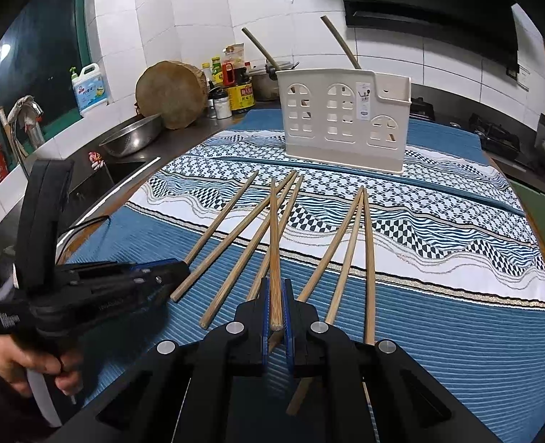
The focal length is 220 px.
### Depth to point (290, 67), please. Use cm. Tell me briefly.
Looks like 82.6 cm.

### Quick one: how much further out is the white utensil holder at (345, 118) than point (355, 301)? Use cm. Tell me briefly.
Roughly 10.8 cm.

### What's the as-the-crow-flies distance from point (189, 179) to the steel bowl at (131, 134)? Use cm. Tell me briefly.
Straight line: 47.8 cm.

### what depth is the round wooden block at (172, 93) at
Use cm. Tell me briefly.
Close to 67.6 cm.

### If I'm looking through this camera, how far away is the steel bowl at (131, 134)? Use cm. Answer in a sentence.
It's 60.6 cm away.

